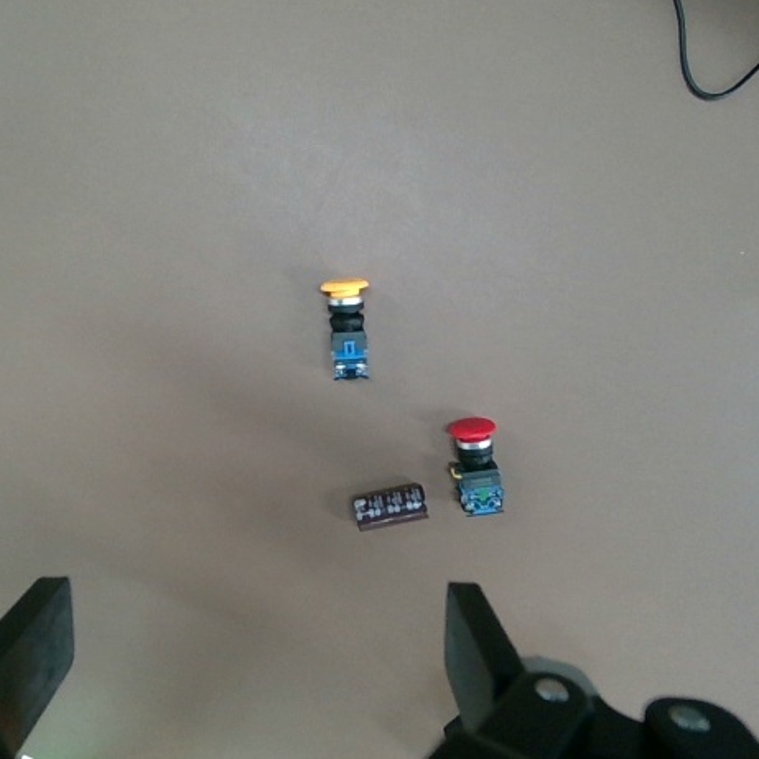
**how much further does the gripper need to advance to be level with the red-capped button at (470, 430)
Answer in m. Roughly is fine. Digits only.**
0.37

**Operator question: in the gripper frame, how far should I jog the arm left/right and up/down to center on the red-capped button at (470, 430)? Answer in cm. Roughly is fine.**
right by 15, down by 4

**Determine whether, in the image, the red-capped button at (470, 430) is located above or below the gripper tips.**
above

